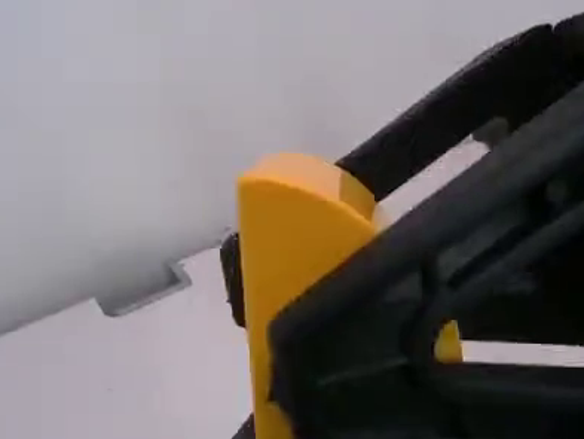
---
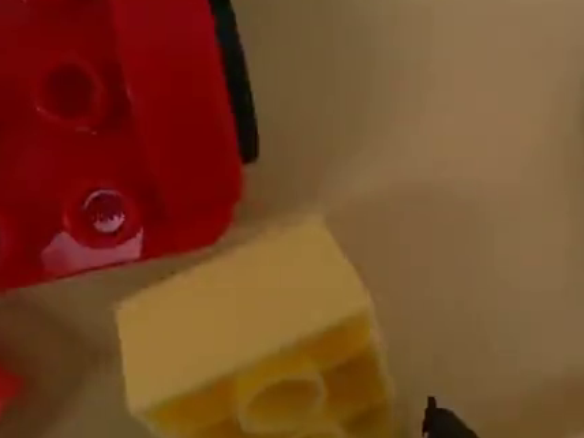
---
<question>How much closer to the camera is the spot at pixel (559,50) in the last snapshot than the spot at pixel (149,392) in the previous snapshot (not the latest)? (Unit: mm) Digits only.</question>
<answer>278</answer>
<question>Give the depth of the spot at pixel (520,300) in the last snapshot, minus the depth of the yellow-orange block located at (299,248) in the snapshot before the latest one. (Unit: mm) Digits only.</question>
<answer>43</answer>
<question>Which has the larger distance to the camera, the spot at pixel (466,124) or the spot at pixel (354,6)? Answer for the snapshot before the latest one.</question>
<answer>spot at pixel (354,6)</answer>
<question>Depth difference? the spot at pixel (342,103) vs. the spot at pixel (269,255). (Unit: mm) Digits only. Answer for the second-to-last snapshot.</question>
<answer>474</answer>
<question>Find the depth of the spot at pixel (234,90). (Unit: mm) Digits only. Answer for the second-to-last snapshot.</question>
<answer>467</answer>
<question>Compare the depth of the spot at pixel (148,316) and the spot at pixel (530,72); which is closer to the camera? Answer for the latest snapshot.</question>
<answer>spot at pixel (148,316)</answer>
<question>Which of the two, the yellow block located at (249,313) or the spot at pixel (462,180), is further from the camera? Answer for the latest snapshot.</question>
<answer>spot at pixel (462,180)</answer>
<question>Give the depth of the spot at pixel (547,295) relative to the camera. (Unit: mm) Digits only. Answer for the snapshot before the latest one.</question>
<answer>117</answer>
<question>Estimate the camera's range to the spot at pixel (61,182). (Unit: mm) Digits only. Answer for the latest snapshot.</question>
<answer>72</answer>
